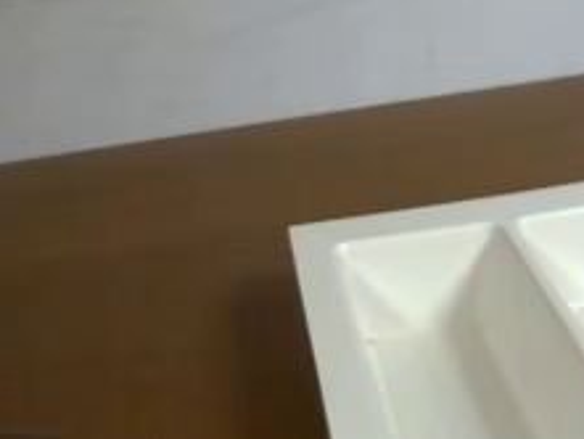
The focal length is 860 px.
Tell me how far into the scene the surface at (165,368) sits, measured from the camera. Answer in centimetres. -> roughly 39.0 centimetres
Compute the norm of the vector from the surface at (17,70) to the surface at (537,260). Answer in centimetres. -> roughly 38.5 centimetres
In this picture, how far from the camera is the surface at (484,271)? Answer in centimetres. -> roughly 37.7 centimetres
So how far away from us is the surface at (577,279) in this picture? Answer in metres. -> roughly 0.390 metres
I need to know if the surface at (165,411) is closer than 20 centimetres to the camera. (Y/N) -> N
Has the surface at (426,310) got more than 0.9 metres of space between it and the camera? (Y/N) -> N
